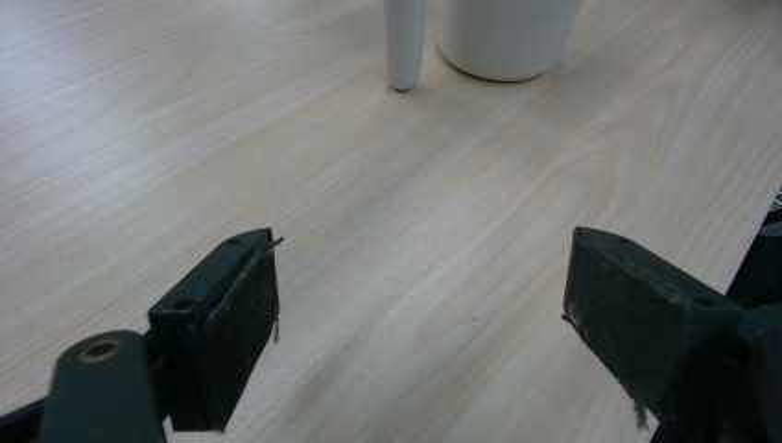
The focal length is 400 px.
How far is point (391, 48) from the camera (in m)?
0.19
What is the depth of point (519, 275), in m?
0.15
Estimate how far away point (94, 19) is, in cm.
25.1
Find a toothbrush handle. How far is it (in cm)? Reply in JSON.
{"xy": [401, 24], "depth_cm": 17.6}
